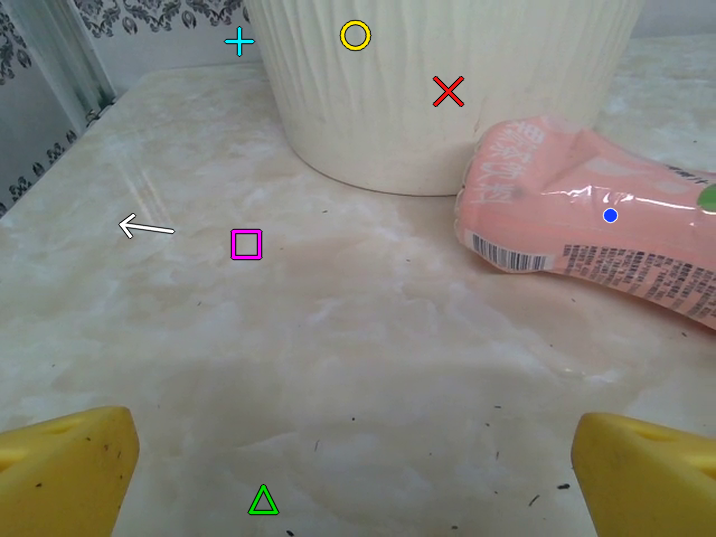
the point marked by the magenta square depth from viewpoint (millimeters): 244
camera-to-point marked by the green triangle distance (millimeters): 151
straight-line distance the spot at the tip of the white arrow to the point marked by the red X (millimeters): 205
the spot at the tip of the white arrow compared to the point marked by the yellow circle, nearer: point marked by the yellow circle
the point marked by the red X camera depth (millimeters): 203
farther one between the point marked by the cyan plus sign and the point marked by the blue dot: point marked by the cyan plus sign
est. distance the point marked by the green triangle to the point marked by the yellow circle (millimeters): 195
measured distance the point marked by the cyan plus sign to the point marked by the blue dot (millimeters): 386
